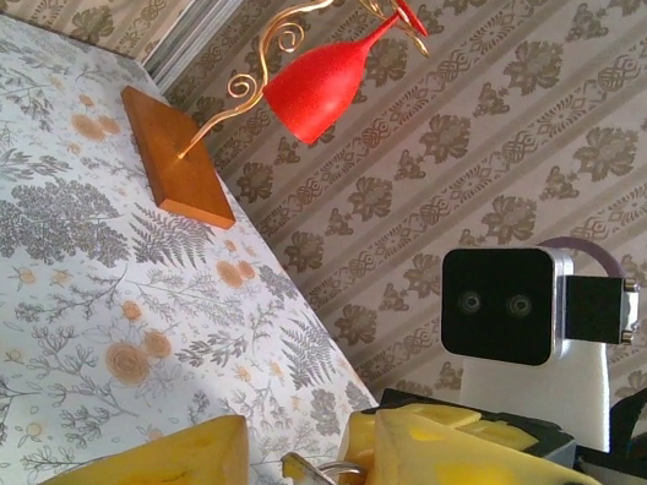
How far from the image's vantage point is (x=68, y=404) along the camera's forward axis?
326 millimetres

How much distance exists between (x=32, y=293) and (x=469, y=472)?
380 millimetres

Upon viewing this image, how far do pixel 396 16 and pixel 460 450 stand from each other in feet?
1.606

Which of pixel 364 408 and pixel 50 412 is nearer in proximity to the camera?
pixel 50 412

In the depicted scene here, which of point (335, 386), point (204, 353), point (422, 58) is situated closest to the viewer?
point (204, 353)

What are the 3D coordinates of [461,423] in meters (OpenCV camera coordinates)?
(0.040, 0.053, 0.139)

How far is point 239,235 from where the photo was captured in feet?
2.210

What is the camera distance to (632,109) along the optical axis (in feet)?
1.941

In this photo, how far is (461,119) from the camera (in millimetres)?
661

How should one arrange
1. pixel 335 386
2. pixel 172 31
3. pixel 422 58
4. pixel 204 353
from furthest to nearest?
1. pixel 172 31
2. pixel 422 58
3. pixel 335 386
4. pixel 204 353

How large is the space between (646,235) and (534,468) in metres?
0.646

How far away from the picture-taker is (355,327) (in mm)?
741

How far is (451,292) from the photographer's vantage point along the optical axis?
0.602 feet

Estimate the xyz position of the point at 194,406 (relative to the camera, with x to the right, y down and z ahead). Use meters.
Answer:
(-0.115, 0.146, 0.415)

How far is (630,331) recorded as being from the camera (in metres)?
0.161

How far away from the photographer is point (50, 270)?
38.6cm

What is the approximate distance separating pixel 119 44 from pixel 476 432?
30.90 inches

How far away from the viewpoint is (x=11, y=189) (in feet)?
1.334

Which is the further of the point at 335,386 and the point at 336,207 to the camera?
the point at 336,207

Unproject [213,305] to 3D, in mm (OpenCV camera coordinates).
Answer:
(-123, 71, 528)

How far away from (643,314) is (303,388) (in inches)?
17.16

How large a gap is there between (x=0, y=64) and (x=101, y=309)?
12.06 inches

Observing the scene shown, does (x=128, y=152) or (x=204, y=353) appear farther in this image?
(x=128, y=152)
